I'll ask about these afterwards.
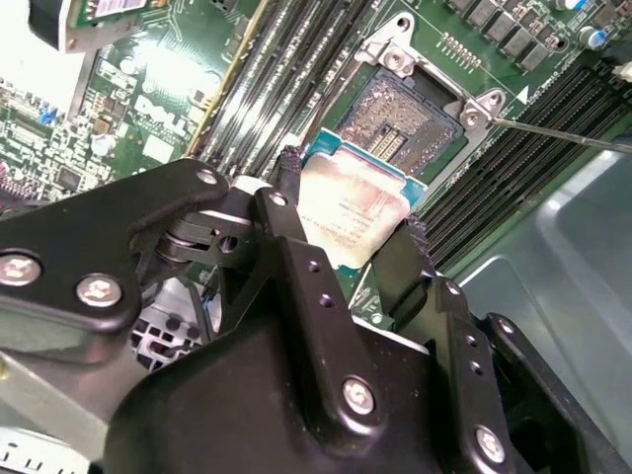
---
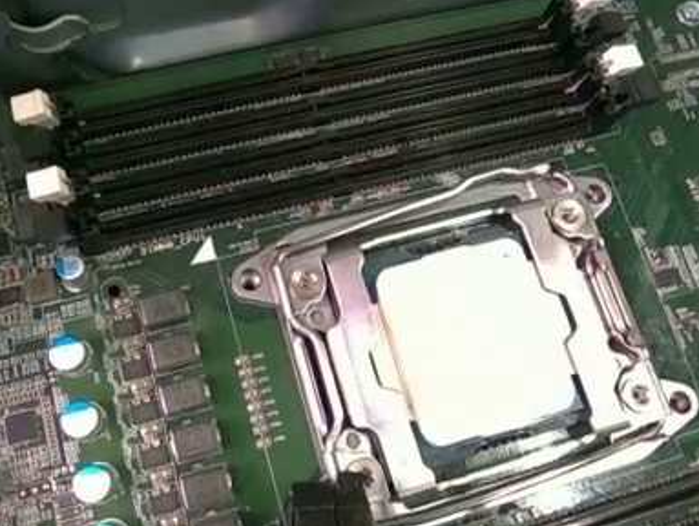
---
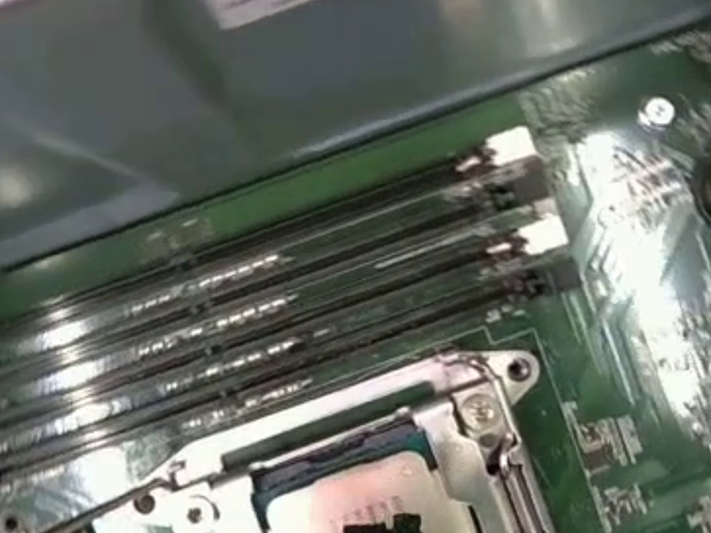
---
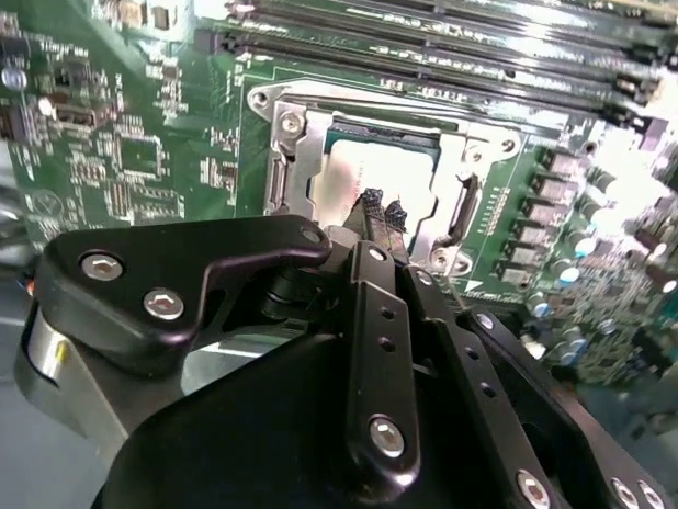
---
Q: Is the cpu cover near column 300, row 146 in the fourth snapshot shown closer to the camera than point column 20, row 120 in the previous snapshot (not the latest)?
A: no
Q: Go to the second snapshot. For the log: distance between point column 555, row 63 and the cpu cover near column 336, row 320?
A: 9.5 cm
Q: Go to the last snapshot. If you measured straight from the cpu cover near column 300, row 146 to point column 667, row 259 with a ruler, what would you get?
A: 16.8 cm
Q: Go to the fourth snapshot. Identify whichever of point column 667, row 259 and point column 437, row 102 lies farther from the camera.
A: point column 667, row 259
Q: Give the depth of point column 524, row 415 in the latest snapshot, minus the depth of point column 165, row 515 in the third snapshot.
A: -8.3 cm
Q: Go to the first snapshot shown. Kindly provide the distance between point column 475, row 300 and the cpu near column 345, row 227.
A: 11.6 cm
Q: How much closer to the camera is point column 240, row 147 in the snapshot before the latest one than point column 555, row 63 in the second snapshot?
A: 5.2 cm
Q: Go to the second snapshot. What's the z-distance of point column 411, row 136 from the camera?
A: 19.2 cm
